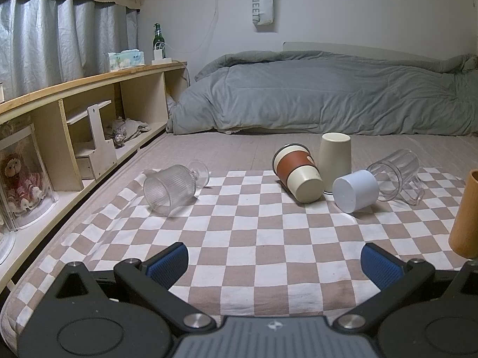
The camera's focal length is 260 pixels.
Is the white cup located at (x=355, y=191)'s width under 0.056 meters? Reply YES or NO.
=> NO
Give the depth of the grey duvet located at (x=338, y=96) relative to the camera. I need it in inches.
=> 43.5
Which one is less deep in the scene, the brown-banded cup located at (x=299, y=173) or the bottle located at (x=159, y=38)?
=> brown-banded cup
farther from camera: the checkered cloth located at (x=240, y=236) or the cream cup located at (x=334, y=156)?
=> cream cup
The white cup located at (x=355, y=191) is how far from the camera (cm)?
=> 40.3
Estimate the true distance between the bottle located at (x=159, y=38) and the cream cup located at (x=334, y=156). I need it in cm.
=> 131.8
